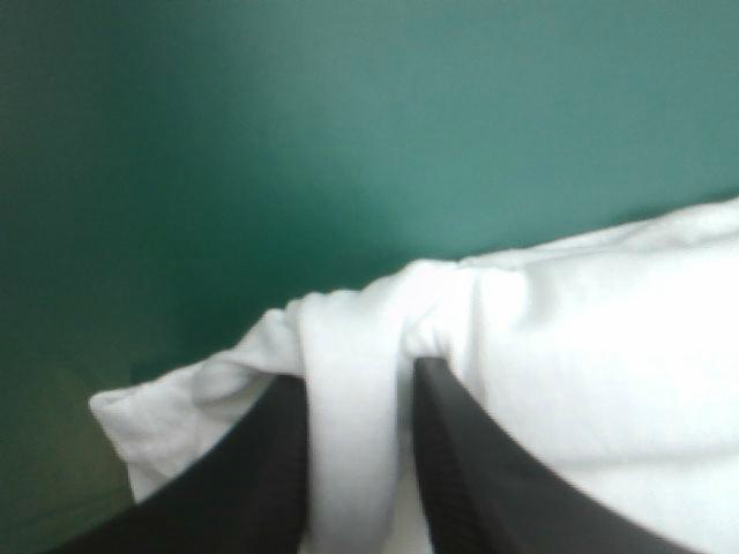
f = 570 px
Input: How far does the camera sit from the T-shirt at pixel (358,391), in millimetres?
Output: It's about 111 millimetres away.
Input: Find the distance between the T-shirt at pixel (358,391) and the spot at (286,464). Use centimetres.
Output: roughly 3.0 centimetres
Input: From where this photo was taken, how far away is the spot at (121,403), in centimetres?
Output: The camera is 13.3 centimetres from the spot at (121,403).
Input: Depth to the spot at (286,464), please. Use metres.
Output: 0.084 metres from the camera.
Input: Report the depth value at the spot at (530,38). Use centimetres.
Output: Estimated at 14.4 centimetres.
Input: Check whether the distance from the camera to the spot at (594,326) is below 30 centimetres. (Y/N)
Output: Y
